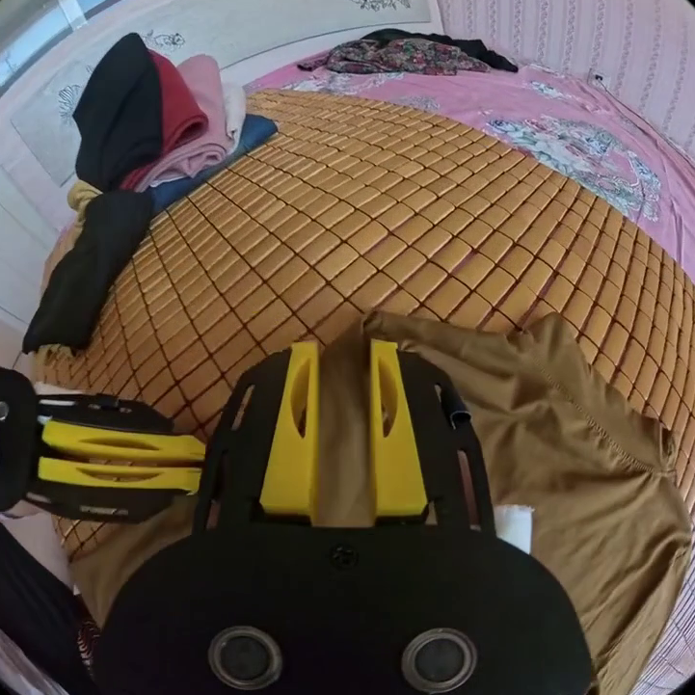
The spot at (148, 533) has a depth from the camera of 17.2 cm.
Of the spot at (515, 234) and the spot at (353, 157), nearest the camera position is the spot at (515, 234).
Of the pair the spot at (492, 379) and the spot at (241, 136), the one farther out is the spot at (241, 136).
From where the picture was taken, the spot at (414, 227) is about 25.9 cm away.
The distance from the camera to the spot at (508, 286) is 21.9 cm.
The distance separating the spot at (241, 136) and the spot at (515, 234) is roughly 43.2 cm.
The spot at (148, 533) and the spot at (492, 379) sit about 32.5 cm from each other.
